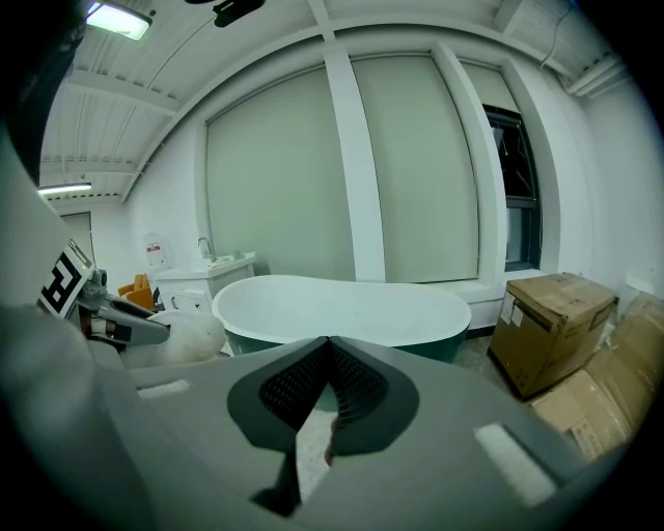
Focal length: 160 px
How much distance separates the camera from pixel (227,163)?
127.0 cm.
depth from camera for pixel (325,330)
103.0 cm.
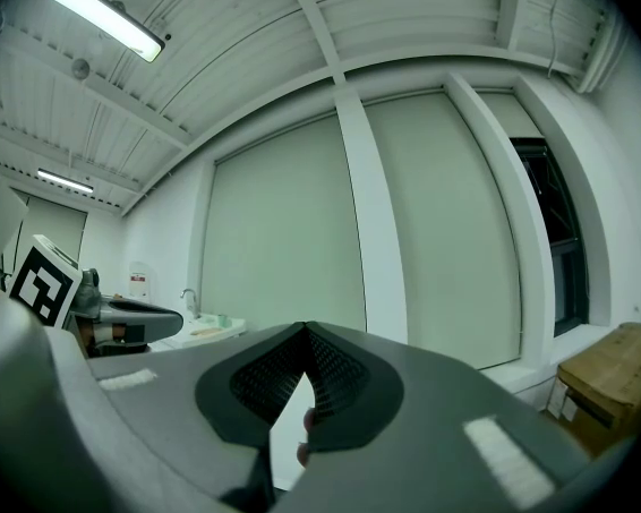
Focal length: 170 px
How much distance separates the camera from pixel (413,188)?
96.2 cm.
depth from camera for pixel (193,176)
155.0 cm.
